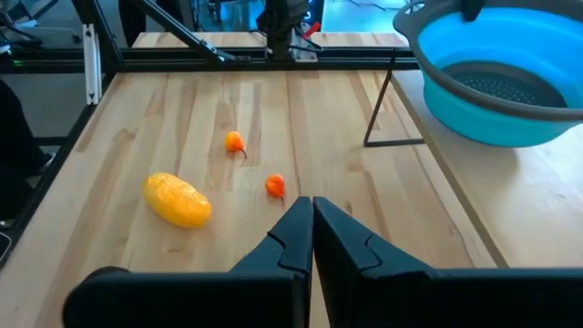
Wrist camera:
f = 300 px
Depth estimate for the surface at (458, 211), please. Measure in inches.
Approx. 17.2 in
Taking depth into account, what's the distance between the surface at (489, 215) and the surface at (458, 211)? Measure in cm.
Approx. 19.1 cm
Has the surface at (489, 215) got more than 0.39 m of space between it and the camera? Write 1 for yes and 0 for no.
0
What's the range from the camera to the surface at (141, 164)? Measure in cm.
Approx. 47.8 cm
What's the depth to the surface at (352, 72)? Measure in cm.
Approx. 67.8 cm
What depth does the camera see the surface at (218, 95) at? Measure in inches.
Approx. 23.8 in
